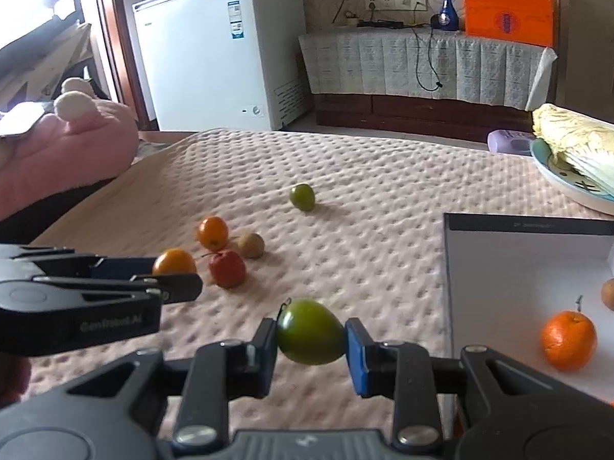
Is the orange @ (567, 335)'s pixel column index in the image higher than the red fruit @ (227, 269)'s?
Answer: yes
Along the image's horizontal, which way should someone push the green fruit @ (309, 333) to move it toward the orange @ (567, 335), left or right?
Answer: right
